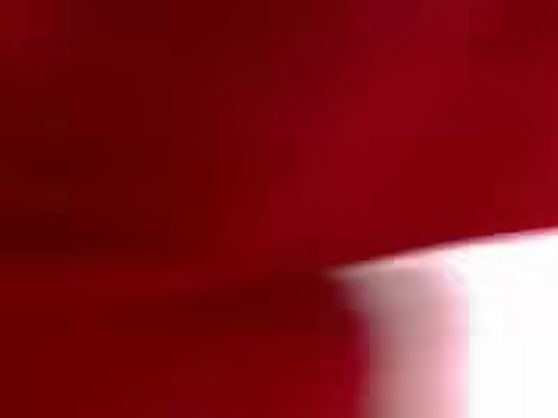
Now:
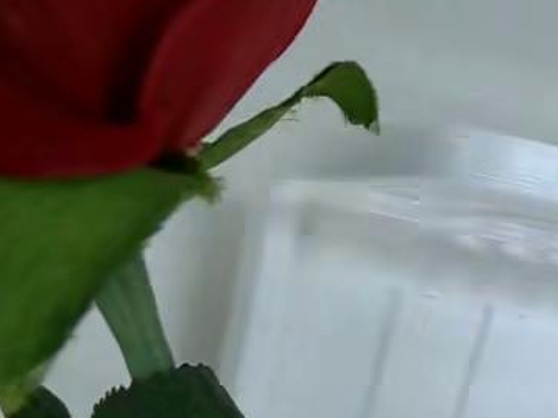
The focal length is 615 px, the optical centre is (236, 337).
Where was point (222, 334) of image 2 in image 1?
out of view
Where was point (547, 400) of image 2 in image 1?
out of view
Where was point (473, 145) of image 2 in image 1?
out of view
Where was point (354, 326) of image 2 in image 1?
out of view
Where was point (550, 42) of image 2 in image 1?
out of view
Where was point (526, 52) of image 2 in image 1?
out of view
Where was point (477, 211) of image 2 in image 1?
out of view
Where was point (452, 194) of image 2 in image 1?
out of view
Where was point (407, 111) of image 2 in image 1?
out of view
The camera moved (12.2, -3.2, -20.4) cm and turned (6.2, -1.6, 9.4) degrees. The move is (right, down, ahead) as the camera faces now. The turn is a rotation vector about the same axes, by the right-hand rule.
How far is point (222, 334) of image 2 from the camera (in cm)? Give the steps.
In image 1: out of view, so can't triangulate
Depth by eye ≈ 28.2 cm
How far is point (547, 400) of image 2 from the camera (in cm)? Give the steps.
In image 1: out of view, so can't triangulate
Depth by eye ≈ 30.7 cm
